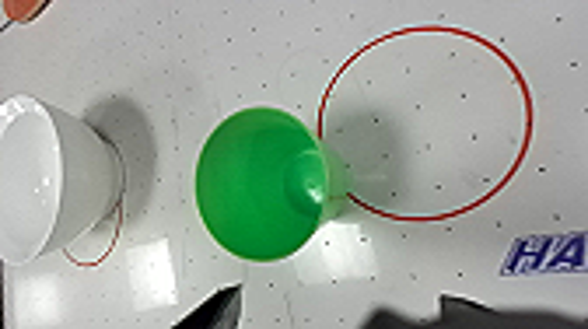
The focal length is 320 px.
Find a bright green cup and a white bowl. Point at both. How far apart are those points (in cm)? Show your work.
Bright green cup: pixel (271, 176), depth ≈ 22.2 cm
White bowl: pixel (61, 162), depth ≈ 23.9 cm
Offset across the image ≈ 16.0 cm
Depth offset = 23.9 - 22.2 = 1.7 cm
Distance = sqrt(offset across the image^2 + depth offset^2) = sqrt(16.0^2 + 1.7^2) = 16.1 cm
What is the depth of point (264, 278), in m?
0.243
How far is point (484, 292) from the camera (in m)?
0.178
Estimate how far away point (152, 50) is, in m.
0.311
